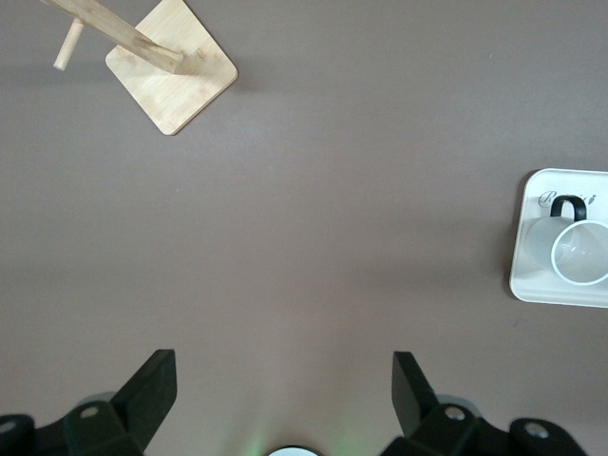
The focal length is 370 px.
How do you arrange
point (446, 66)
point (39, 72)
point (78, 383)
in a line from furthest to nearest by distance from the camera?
point (78, 383)
point (39, 72)
point (446, 66)

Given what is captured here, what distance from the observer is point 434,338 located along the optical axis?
64.2cm

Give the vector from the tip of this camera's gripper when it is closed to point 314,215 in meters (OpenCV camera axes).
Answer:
(0.024, -0.090, 0.455)

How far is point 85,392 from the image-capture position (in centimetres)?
70.5

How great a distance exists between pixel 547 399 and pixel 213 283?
24.73 inches

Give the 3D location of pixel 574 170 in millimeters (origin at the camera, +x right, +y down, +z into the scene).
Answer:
(424, -98, 579)

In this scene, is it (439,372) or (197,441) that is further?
(197,441)

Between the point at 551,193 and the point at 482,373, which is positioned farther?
the point at 482,373

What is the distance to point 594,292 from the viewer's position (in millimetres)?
610

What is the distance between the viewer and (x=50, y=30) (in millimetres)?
599

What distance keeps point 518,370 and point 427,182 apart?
1.213ft

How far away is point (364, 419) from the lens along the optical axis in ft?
2.220

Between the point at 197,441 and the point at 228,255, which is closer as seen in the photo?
the point at 228,255

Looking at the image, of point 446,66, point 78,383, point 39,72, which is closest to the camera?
point 446,66

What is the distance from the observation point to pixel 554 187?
0.585m

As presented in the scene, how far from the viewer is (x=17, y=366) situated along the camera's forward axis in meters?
0.705

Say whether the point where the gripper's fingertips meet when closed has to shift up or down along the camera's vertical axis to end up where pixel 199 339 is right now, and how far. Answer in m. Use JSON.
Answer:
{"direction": "down", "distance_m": 0.134}

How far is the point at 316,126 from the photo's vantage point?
596 millimetres

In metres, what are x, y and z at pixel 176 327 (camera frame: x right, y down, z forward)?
(-0.239, 0.174, 0.670)

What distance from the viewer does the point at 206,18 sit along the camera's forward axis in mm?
579

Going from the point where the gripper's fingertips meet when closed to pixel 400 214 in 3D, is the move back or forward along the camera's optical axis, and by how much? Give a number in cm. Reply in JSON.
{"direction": "forward", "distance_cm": 44.6}

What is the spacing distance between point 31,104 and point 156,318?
0.425m

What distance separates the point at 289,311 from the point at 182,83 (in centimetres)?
42.0

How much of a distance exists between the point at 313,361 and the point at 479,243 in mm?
352

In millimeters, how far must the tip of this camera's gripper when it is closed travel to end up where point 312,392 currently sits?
562

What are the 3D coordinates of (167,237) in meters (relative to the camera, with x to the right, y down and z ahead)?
(-0.244, 0.009, 0.643)

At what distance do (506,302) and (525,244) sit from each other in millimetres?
104
